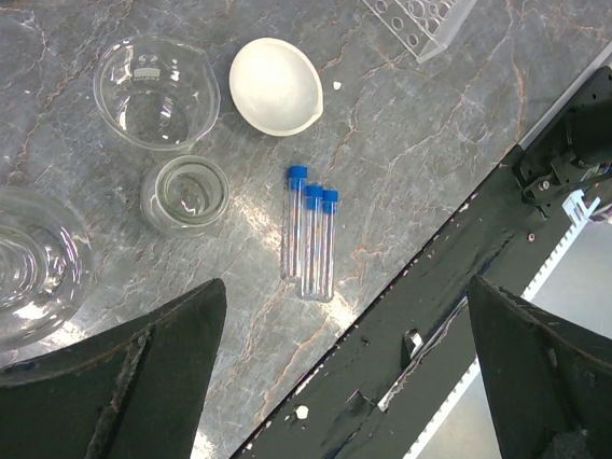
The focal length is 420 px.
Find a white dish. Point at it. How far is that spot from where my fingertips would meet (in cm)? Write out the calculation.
Where the fingertips would meet: at (346, 288), depth: about 14.9 cm
White dish: at (276, 91), depth: about 29.2 cm
Ahead = object depth - fingertip depth = 29.2 - 14.9 = 14.3 cm
Right of the fingertips: about -5.0 cm
Down from the fingertips: about -11.9 cm
Distance = sqrt(ahead^2 + right^2 + down^2) = sqrt(14.3^2 + (-5.0)^2 + (-11.9)^2) = 19.3 cm
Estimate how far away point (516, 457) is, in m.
0.106
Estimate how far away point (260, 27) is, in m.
0.301
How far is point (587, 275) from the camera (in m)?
0.469
